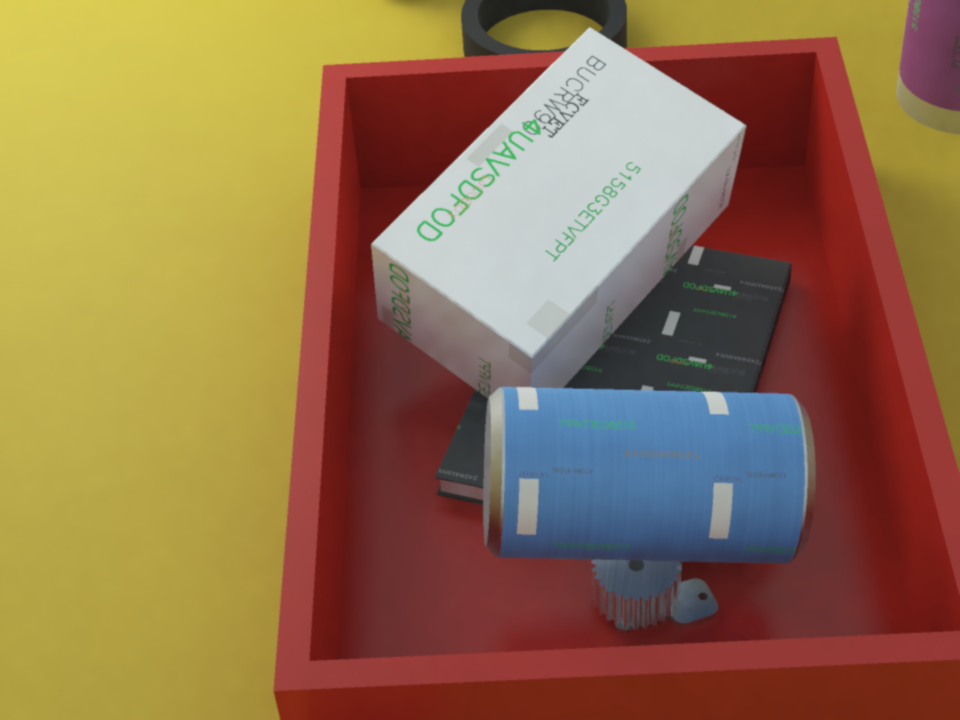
The scene depth at point (926, 617) is 69.5 cm.
In camera coordinates, the box at (556, 220) has a depth of 76.7 cm.
The can at (647, 475) and the gear at (636, 590) sit about 7.4 cm from each other.
The can at (647, 475) sits 65.5 cm from the camera.
The image puts point (429, 112) at a depth of 90.2 cm.
